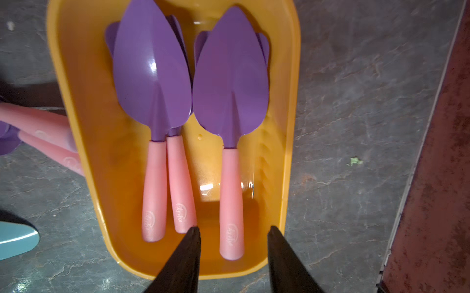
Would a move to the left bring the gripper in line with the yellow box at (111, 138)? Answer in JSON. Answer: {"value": true}
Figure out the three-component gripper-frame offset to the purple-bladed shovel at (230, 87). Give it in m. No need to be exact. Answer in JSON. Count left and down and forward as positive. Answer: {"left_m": 0.00, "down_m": -0.06, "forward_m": 0.10}
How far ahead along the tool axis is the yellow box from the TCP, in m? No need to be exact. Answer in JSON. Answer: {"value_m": 0.07}
